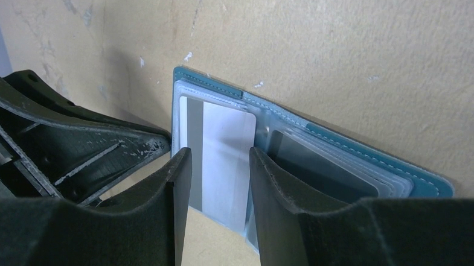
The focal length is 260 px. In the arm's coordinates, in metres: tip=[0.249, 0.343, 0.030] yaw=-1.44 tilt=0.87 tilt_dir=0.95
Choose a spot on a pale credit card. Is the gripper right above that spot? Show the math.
Pale credit card: pixel (227, 151)
Where the gripper would land: (235, 144)
Offset right in the image ~ -0.006 m
Offset up in the image ~ -0.007 m
Image right, in the arm's axes = (cos(yaw), sin(yaw)) = (cos(-1.44), sin(-1.44)) = (0.130, -0.991)
Image up, in the arm's axes = (-sin(yaw), cos(yaw)) = (0.991, 0.130)
Move = offset right * image right + offset up * image up = -0.006 * (0.130, -0.991) + (-0.007) * (0.991, 0.130) = (-0.008, 0.005) m
Goal = tip + move = (0.249, 0.343) + (-0.008, 0.005) = (0.241, 0.348) m
Length of the move = sqrt((-0.008)**2 + 0.005**2) = 0.009 m
Lined up (within 0.02 m)? 0.009 < 0.02, so yes
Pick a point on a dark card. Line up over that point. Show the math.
Dark card: pixel (324, 169)
Where the gripper would land: (235, 144)
Offset right in the image ~ 0.054 m
Offset up in the image ~ 0.001 m
Image right, in the arm's axes = (cos(yaw), sin(yaw)) = (cos(-1.44), sin(-1.44)) = (0.130, -0.991)
Image up, in the arm's axes = (-sin(yaw), cos(yaw)) = (0.991, 0.130)
Move = offset right * image right + offset up * image up = 0.054 * (0.130, -0.991) + 0.001 * (0.991, 0.130) = (0.008, -0.053) m
Goal = tip + move = (0.249, 0.343) + (0.008, -0.053) = (0.257, 0.290) m
Length of the move = sqrt(0.008**2 + (-0.053)**2) = 0.054 m
Lined up before the move (within 0.02 m)? 0.054 >= 0.02, so no
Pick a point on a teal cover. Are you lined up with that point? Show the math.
Teal cover: pixel (430, 184)
Where the gripper would land: (235, 144)
Offset right in the image ~ 0.095 m
Offset up in the image ~ 0.008 m, after correcting for the viewing angle (in raw pixels, the point is below the landing spot)
Image right, in the arm's axes = (cos(yaw), sin(yaw)) = (cos(-1.44), sin(-1.44)) = (0.130, -0.991)
Image up, in the arm's axes = (-sin(yaw), cos(yaw)) = (0.991, 0.130)
Move = offset right * image right + offset up * image up = 0.095 * (0.130, -0.991) + 0.008 * (0.991, 0.130) = (0.020, -0.093) m
Goal = tip + move = (0.249, 0.343) + (0.020, -0.093) = (0.269, 0.250) m
Length of the move = sqrt(0.020**2 + (-0.093)**2) = 0.095 m
Lined up (within 0.02 m)? 0.095 >= 0.02, so no
